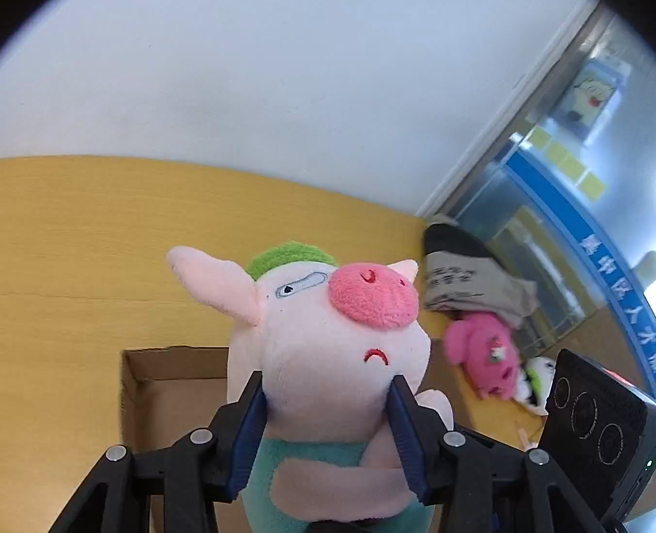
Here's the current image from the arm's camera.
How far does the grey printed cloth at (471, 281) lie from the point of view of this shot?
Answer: Around 615 mm.
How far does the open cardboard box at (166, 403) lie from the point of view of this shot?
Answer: Around 261 mm.
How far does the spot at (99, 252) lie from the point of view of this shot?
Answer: Around 347 mm.
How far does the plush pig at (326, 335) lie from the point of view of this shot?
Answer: Around 102 mm.
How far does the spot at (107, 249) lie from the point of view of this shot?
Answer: Around 358 mm.
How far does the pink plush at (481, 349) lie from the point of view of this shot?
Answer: Around 516 mm.
